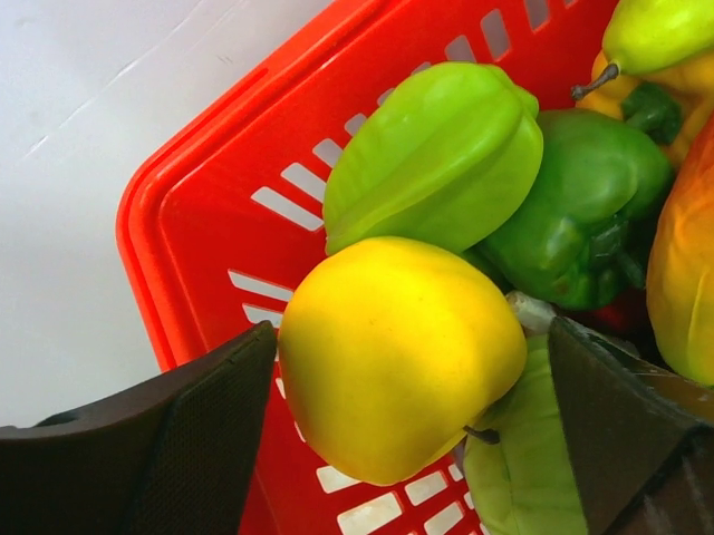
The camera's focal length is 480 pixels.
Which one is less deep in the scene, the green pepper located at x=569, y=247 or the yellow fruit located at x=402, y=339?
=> The yellow fruit.
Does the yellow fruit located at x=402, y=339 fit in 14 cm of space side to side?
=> Yes.
